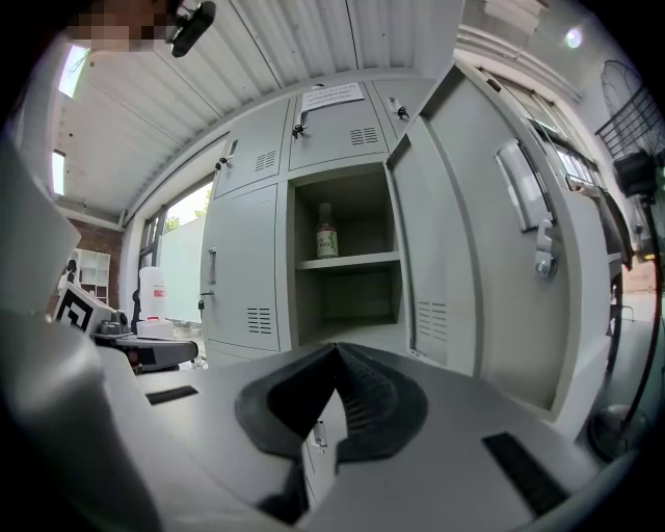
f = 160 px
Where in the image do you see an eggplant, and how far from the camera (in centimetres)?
No eggplant in view, so I can't say.

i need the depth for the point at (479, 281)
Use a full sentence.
The estimated depth of the point at (479, 281) from the camera is 14.4 centimetres.

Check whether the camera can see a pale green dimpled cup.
Nope

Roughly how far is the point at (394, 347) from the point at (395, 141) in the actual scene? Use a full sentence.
The point at (394, 347) and the point at (395, 141) are 49.3 centimetres apart.

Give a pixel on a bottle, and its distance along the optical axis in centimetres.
(325, 234), 45.6 centimetres

